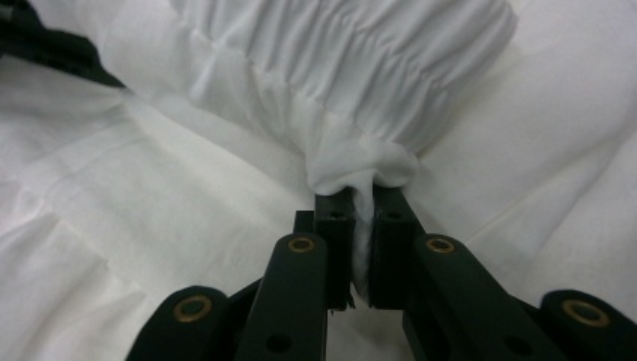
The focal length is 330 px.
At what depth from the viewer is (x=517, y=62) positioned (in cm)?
13.6

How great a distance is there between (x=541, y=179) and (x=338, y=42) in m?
0.087

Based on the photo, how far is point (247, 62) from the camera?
107mm

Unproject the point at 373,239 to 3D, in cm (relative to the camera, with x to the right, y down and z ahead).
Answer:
(1.4, 1.5, 8.0)

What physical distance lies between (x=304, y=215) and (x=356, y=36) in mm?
54

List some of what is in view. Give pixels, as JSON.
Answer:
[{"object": "gathered band", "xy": [361, 51]}]

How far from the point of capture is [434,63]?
0.269 ft

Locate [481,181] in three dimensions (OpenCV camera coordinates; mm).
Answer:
(60, 0, 119)

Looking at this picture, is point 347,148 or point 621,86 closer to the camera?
point 347,148

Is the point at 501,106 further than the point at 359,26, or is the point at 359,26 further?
the point at 501,106

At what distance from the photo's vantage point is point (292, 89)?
0.106 metres

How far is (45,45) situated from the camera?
0.115 metres

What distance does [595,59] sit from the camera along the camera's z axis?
0.132m

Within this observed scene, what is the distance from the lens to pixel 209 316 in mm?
54

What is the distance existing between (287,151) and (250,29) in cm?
4.0

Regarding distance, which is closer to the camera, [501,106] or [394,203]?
[394,203]

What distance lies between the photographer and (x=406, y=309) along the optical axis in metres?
0.078

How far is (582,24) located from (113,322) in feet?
0.721
